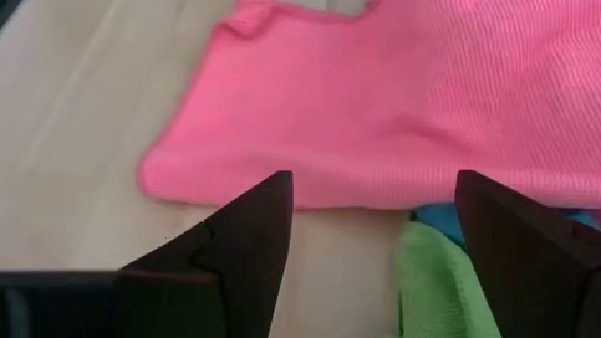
> To reach the green towel near (443,307) from the image centre, should the gripper move away from or towards the image's left edge?
Away from.
> Splitting the image down the middle and listing items per half, on which half's list, right or left, does the green towel near (443,307) appear?
Right.
